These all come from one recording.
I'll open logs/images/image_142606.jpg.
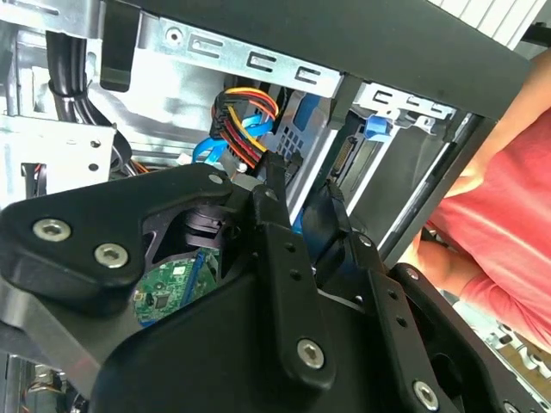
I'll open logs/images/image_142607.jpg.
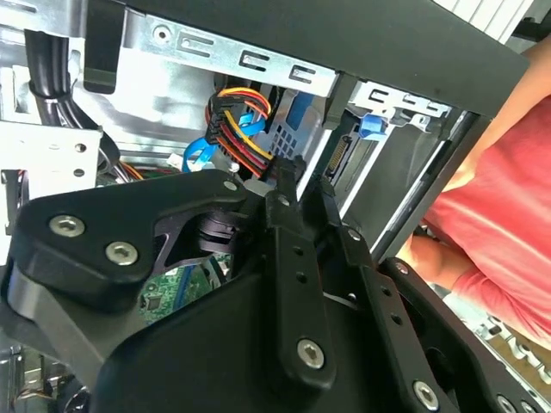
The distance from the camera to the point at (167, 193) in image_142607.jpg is nine centimetres.
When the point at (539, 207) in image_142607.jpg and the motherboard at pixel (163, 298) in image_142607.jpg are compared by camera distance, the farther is the point at (539, 207) in image_142607.jpg.
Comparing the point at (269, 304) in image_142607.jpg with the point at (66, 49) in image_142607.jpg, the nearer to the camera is the point at (269, 304) in image_142607.jpg.
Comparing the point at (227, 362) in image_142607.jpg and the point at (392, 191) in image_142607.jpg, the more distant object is the point at (392, 191) in image_142607.jpg.
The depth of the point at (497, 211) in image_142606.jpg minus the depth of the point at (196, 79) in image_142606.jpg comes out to thirty-five centimetres.
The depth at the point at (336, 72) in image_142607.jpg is fourteen centimetres.
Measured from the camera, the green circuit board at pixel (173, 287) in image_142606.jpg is forty-two centimetres away.
